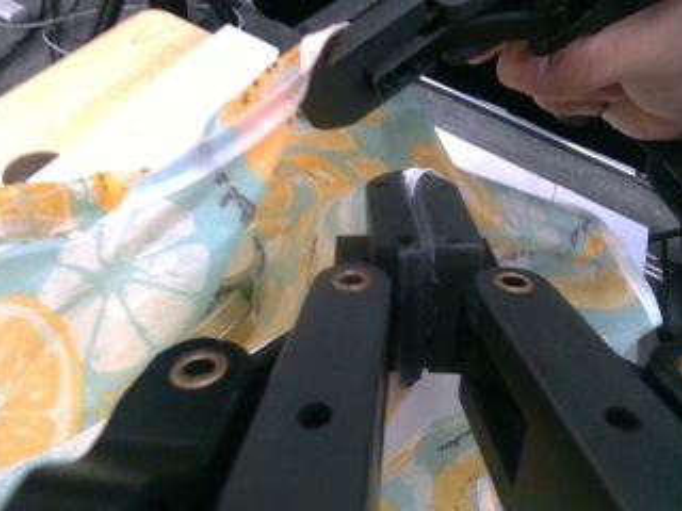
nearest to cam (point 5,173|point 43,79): point 5,173
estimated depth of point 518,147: 150.2 cm
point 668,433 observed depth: 4.6 cm
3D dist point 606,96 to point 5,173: 43.5 cm
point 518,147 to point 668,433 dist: 160.5 cm
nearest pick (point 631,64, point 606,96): point 631,64
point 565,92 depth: 14.8 cm
